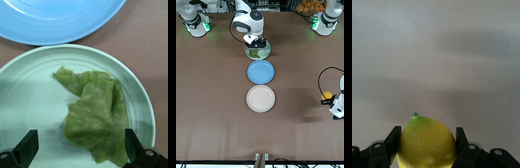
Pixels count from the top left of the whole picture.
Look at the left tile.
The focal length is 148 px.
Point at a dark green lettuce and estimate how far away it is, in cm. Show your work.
Position in the image: (96, 118)
Endpoints: (64, 122), (126, 110)
Size in the image = √((126 - 64)² + (122 - 110)²) = 63 px
True size ≈ 8.0 cm
Depth = focal length · true size / size in the image = 148 · 8.0 / 63 = 18.8 cm
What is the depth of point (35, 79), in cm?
18.1
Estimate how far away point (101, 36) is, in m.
0.184
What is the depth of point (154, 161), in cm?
9.4
